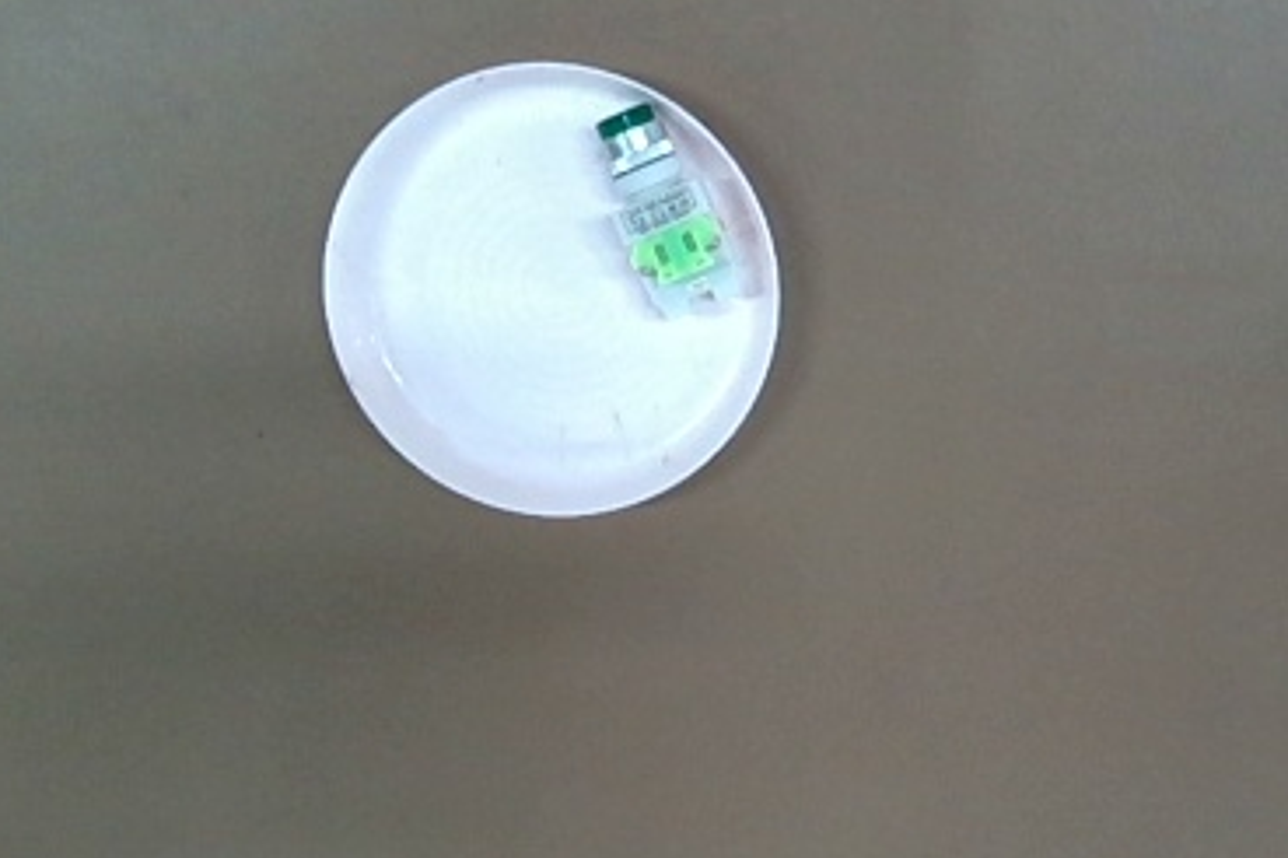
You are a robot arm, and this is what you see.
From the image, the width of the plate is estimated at 7.3 in.
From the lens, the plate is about 22.3 in away.
